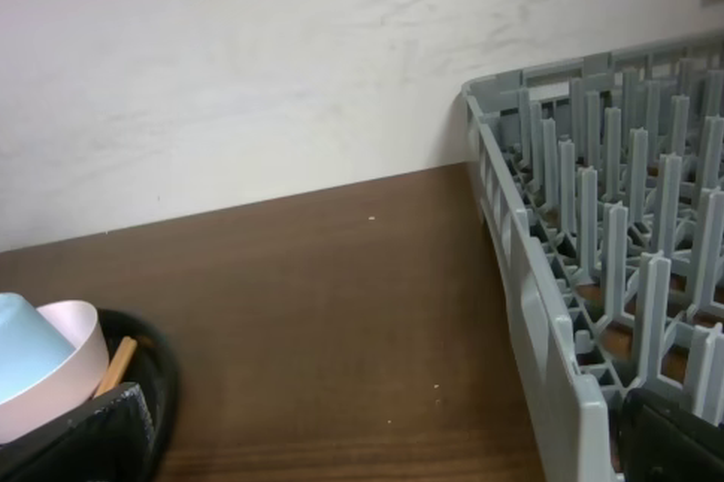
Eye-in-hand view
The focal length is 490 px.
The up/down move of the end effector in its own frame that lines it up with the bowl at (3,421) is 17.3 cm down.
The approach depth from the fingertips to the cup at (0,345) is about 18.6 cm.
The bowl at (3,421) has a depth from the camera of 31.5 cm.
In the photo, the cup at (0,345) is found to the left of the gripper.
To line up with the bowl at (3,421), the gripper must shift left.
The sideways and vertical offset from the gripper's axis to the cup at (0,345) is 25.2 cm left and 13.0 cm down.
